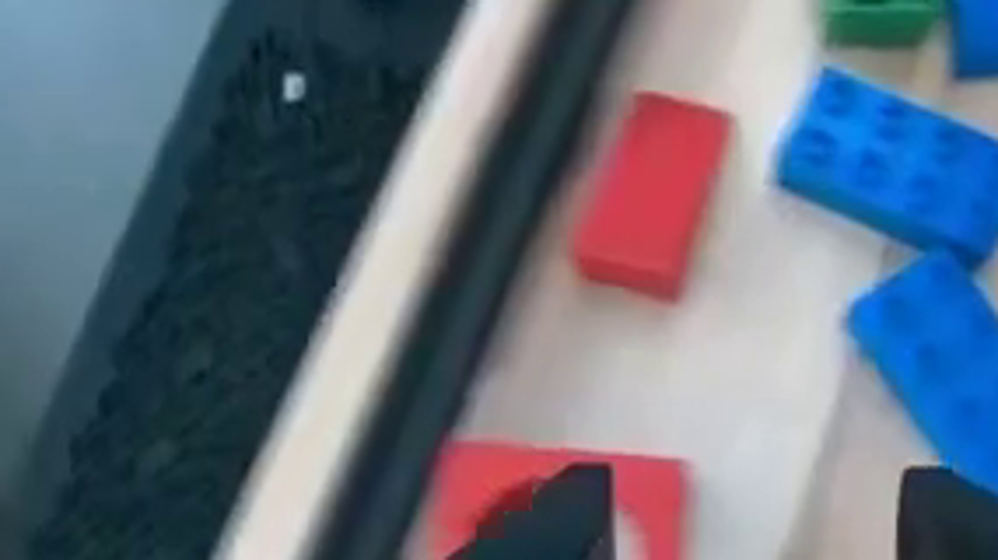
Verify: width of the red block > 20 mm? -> yes
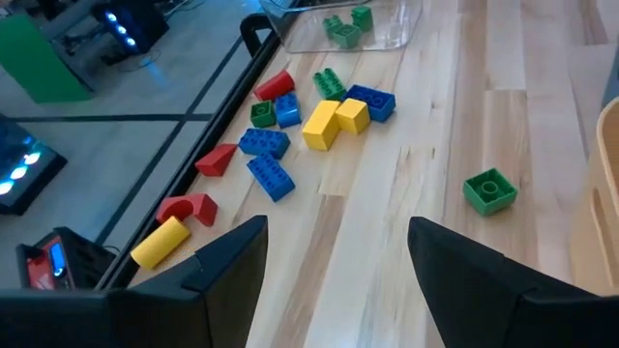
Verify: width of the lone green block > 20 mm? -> yes
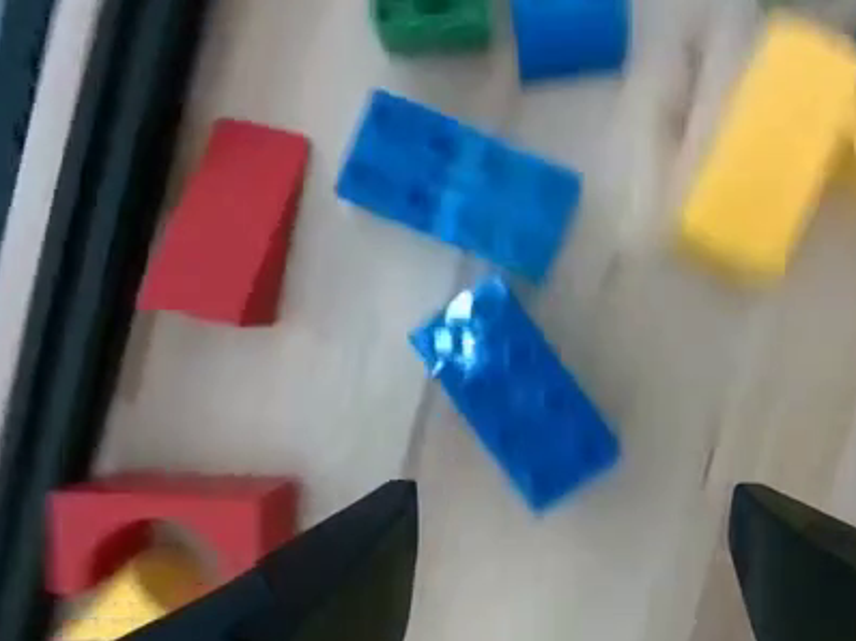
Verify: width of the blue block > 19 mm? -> yes
